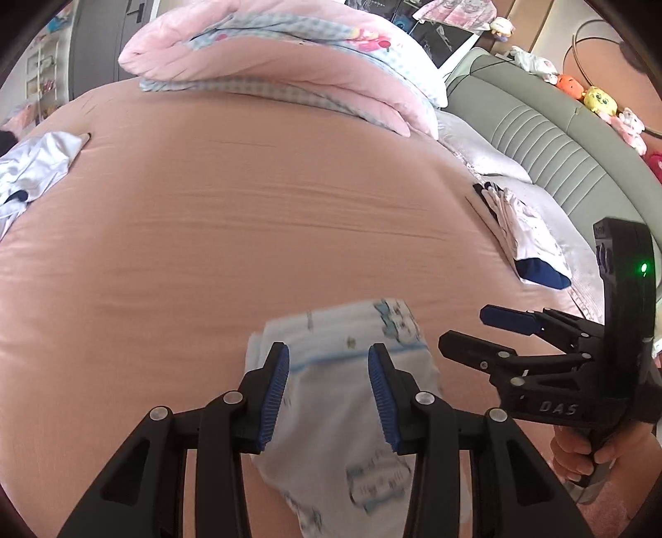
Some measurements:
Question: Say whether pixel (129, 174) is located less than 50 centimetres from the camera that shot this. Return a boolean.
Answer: true

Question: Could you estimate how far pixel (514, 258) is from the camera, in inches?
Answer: 13.7 inches

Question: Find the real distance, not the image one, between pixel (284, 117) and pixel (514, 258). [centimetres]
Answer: 53.4 centimetres

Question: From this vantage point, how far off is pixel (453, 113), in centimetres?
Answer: 104.5 centimetres

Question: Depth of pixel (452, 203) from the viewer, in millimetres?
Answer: 431 millimetres

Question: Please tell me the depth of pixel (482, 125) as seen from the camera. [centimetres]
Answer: 90.9 centimetres

